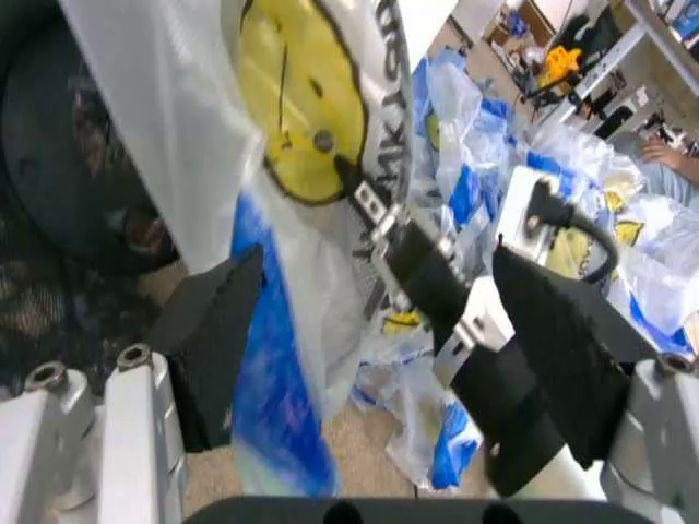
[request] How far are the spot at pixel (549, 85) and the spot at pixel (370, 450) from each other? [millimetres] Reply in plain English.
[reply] My estimate is 3528 mm.
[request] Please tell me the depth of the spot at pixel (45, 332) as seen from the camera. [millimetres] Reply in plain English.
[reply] The spot at pixel (45, 332) sits about 456 mm away.
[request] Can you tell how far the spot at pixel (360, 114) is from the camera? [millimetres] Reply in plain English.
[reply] Around 249 mm.
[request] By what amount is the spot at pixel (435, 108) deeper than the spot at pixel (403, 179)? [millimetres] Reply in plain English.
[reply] by 501 mm
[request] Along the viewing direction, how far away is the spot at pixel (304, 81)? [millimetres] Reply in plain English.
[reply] That's 249 mm.
